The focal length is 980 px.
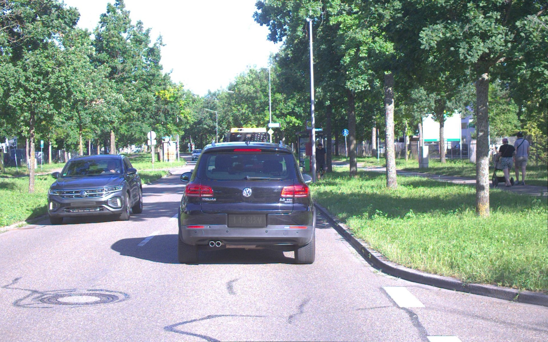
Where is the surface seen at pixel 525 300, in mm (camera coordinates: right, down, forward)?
(2586, 1350, 9994)

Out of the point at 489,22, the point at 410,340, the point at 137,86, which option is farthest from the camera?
the point at 137,86

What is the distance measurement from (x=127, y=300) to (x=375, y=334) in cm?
309

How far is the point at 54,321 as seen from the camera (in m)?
8.81

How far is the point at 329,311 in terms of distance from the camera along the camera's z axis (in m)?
9.41

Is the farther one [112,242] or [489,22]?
[112,242]

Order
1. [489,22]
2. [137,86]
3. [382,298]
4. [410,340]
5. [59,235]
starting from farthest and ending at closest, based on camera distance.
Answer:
[137,86]
[59,235]
[489,22]
[382,298]
[410,340]

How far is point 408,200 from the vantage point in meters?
24.6

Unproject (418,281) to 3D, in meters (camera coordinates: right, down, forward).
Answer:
(1.74, 1.35, 11.63)

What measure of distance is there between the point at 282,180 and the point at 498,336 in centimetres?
444

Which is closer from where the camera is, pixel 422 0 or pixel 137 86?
pixel 422 0

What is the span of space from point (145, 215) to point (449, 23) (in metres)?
10.7

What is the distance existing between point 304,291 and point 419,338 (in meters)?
2.84

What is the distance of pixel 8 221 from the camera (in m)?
21.4

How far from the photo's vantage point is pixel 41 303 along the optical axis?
10002 mm

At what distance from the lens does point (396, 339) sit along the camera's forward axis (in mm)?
8104

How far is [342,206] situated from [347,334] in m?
15.8

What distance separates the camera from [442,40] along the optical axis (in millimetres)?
15587

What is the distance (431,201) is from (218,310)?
1638cm

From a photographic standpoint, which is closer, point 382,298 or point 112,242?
point 382,298

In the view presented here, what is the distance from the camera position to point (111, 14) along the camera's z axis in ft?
198

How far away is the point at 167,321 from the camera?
352 inches

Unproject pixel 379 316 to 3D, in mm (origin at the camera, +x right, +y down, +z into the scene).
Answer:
(1009, 1398, 9230)
